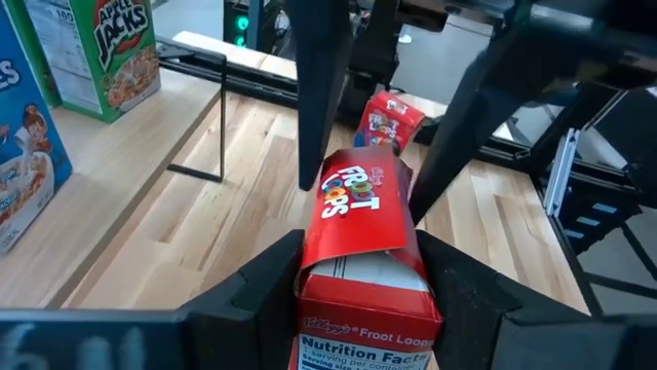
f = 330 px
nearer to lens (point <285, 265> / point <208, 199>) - point <285, 265>
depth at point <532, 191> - 608 mm
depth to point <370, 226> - 89 mm
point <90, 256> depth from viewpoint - 201 mm
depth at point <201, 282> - 352 mm
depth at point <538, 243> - 514 mm
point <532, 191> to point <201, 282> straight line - 576 mm
